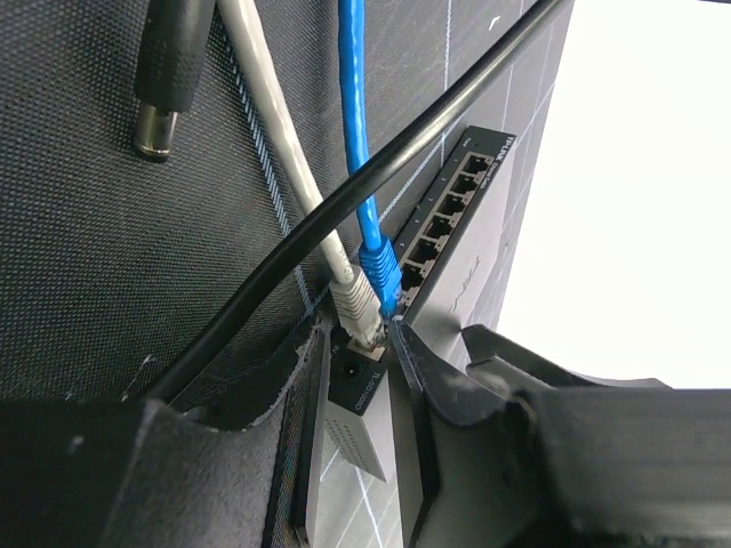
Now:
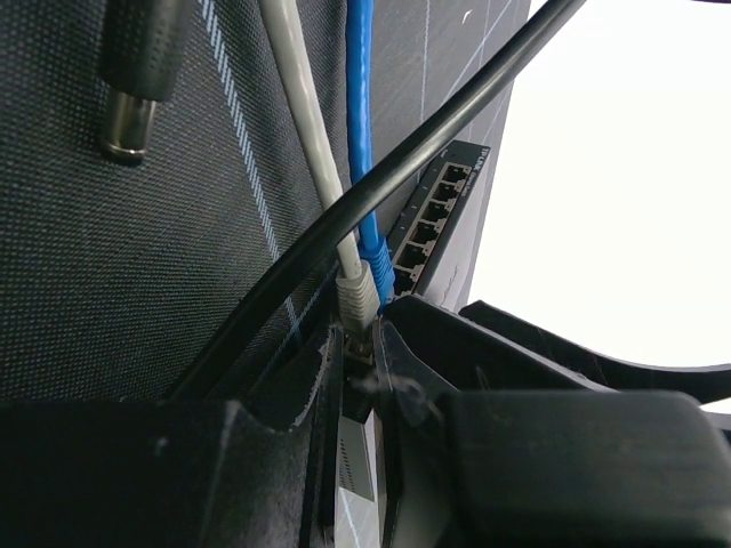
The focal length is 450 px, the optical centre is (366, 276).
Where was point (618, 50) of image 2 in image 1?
[665, 52]
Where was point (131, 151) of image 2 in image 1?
[159, 151]
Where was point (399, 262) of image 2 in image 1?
[410, 256]
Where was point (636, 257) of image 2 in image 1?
[681, 266]
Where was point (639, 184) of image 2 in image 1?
[685, 190]
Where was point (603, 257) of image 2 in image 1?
[645, 264]
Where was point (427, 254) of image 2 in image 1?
[439, 249]
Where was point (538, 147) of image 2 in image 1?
[578, 151]
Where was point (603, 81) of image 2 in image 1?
[648, 83]
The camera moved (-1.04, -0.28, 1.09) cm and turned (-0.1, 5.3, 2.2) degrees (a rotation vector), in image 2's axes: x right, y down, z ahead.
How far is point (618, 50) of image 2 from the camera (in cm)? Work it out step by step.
Same point in image 1: (665, 52)
Lens distortion: small
Without the rotation = (665, 52) rotated by (0.1, -5.3, -2.2) degrees = (600, 53)
Parallax in x = 600 - 618 = -18 px
Pixels from centre = 600 - 366 = 234 px
Depth = (focal length * move right - pixels from centre * move ahead) / parallax = (450 * (-1.04) - 234 * 1.09) / (-18) = (-468 - 255.06) / (-18) = -723.06 / (-18) = 40.2 cm
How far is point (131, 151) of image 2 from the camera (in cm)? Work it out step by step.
Same point in image 1: (159, 151)
Lens distortion: small
Without the rotation = (159, 151) rotated by (0.1, -5.3, -2.2) degrees = (101, 153)
Parallax in x = 101 - 131 = -30 px
Pixels from centre = 101 - 366 = -265 px
Depth = (focal length * move right - pixels from centre * move ahead) / parallax = (450 * (-1.04) - (-265) * 1.09) / (-30) = (-468 - (-288.85)) / (-30) = -179.15 / (-30) = 6.0 cm
